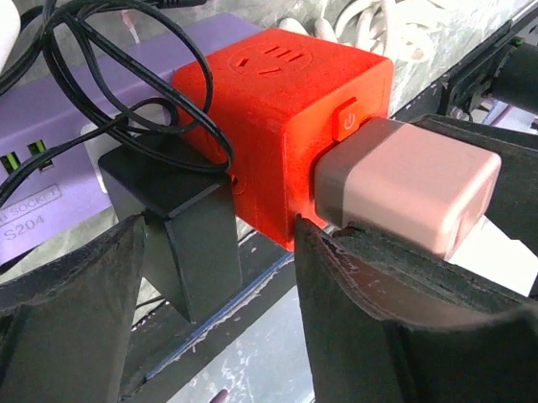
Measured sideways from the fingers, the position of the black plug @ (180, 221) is 0.5 inches left.
